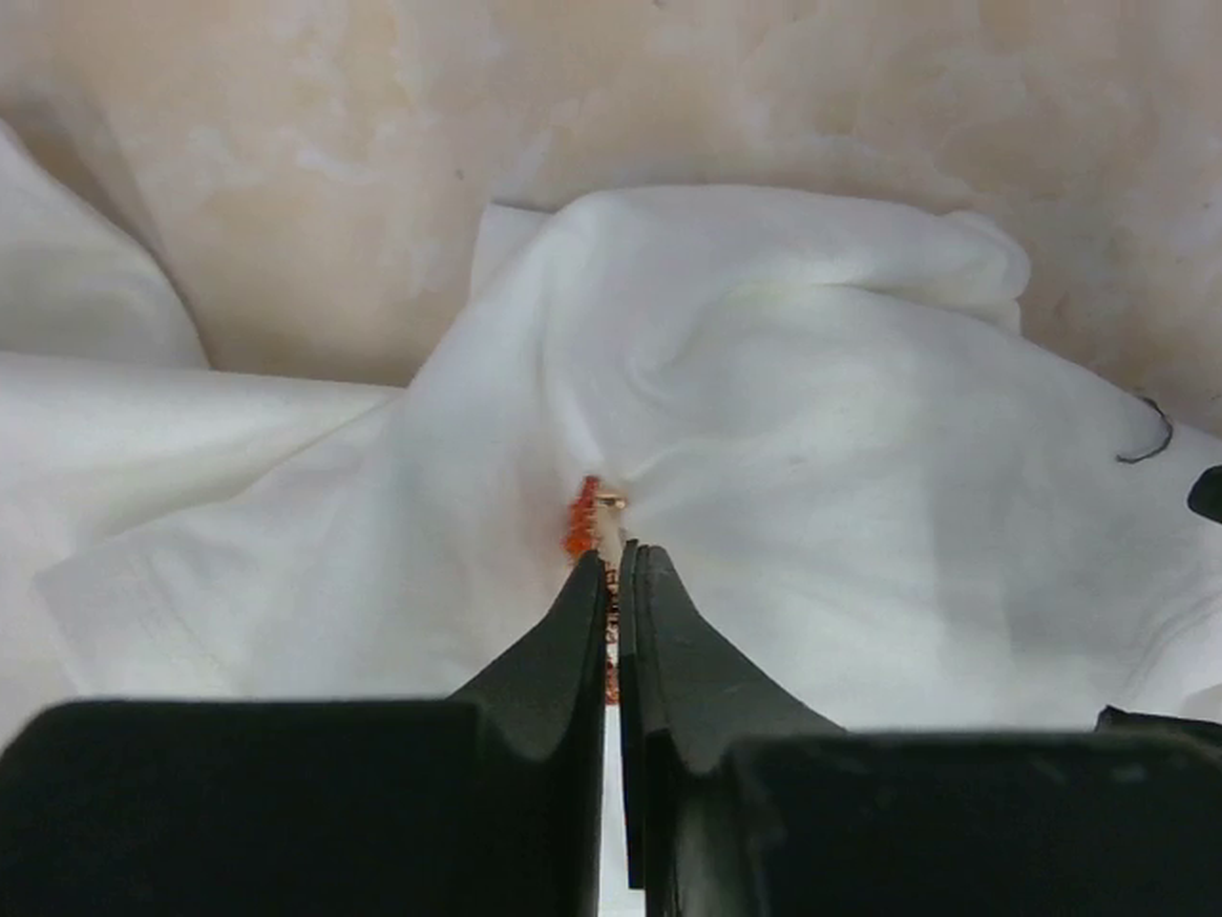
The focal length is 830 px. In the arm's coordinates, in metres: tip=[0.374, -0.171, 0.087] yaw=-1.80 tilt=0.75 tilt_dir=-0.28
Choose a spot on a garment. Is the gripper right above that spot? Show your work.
Garment: at (121, 524)
Spot straight below the gripper: (621, 539)
Gap right in the image ≈ -0.110 m
Gap up in the image ≈ 0.001 m
Image right, in the arm's axes = (cos(yaw), sin(yaw)) = (cos(-1.80), sin(-1.80)) = (-0.227, -0.974)
Image up, in the arm's axes = (-sin(yaw), cos(yaw)) = (0.974, -0.227)
Move = gap right × image right + gap up × image up = -0.110 × (-0.227, -0.974) + 0.001 × (0.974, -0.227) = (0.026, 0.107) m
Target = tip + move = (0.374, -0.171) + (0.026, 0.107) = (0.400, -0.064) m
Distance to move = √(0.026² + 0.107²) = 0.110 m
Lined up (within 0.02 m)? 0.110 ≥ 0.02, so no
